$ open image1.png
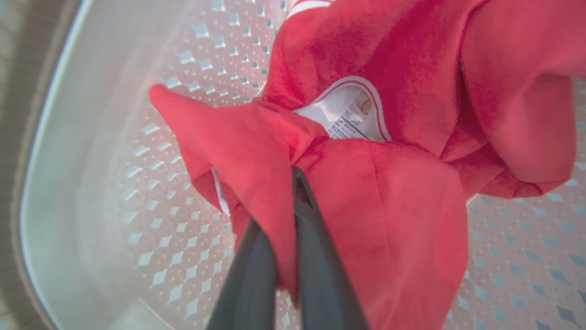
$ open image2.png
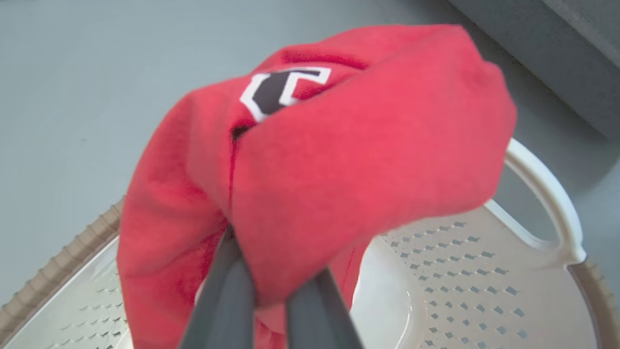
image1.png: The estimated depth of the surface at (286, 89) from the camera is 14 centimeters.
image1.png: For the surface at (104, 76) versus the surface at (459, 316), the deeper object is the surface at (459, 316).
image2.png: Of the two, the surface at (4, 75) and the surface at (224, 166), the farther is the surface at (4, 75).
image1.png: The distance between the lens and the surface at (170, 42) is 9 centimeters.
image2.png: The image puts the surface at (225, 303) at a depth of 6 centimeters.
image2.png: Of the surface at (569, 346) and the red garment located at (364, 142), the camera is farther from the surface at (569, 346).
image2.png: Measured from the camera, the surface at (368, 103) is 7 centimeters away.
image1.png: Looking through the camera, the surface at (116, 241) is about 11 centimeters away.
